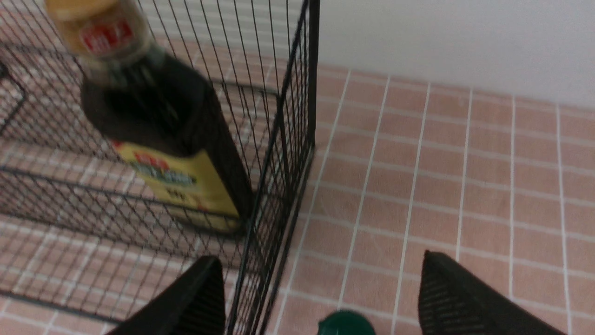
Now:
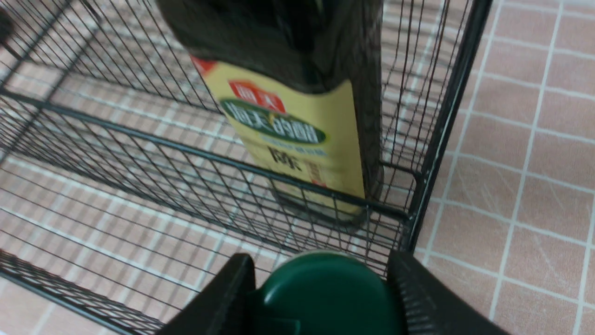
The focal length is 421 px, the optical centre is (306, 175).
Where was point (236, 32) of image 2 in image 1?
[133, 128]
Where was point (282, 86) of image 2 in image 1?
[164, 154]
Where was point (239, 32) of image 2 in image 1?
[135, 127]
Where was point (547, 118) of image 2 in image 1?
[379, 155]
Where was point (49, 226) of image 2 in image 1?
out of view
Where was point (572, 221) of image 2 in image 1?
[395, 223]
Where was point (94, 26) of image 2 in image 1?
[21, 98]
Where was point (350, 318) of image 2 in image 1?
moved
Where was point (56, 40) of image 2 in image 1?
out of view
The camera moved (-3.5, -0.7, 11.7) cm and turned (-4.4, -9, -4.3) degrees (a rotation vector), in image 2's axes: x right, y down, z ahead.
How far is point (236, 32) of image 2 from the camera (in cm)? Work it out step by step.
Same point in image 1: (133, 128)
Lens distortion: small
Without the rotation = (133, 128) rotated by (4.4, 9, 4.3) degrees = (209, 88)
Disparity in y = 88 - 32 = 56 px
Pixels from centre = 88 - 175 = -87 px
Depth = (focal length * move down - pixels from centre * move ahead) / disparity = (421 * (-0.7) - (-87) * 11.7) / 56 = (-294.7 - (-1017.9)) / 56 = 723.2 / 56 = 12.9 cm
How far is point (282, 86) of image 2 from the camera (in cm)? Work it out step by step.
Same point in image 1: (164, 154)
Lens distortion: small
Without the rotation = (164, 154) rotated by (4.4, 9, 4.3) degrees = (237, 115)
Disparity in x = 237 - 282 = -45 px
Pixels from centre = 237 - 306 = -69 px
Depth = (focal length * move right - pixels from centre * move ahead) / disparity = (421 * (-3.5) - (-69) * 11.7) / (-45) = (-1473.5 - (-807.3)) / (-45) = -666.2 / (-45) = 14.8 cm
